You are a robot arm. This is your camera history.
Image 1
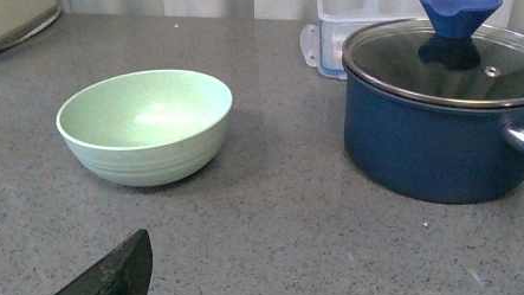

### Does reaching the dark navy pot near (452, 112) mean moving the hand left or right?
right

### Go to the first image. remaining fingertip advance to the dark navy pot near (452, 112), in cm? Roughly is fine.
roughly 20cm

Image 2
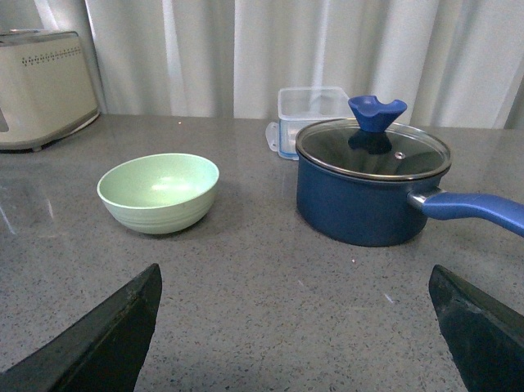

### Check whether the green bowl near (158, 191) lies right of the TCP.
no

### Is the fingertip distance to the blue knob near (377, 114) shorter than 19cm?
no

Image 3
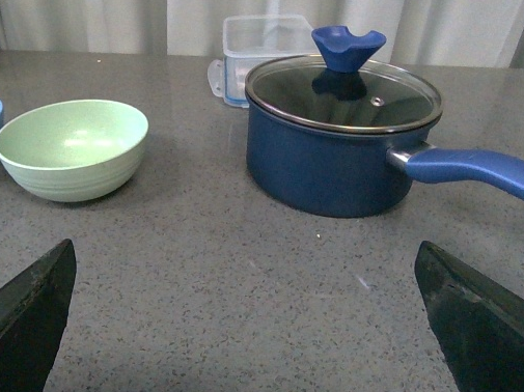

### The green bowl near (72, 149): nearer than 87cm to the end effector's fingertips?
yes

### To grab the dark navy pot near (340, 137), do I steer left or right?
right

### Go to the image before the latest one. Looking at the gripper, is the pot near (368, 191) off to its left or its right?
right

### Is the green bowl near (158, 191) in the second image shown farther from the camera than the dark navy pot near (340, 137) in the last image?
yes

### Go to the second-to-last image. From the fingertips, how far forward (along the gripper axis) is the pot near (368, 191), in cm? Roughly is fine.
roughly 20cm

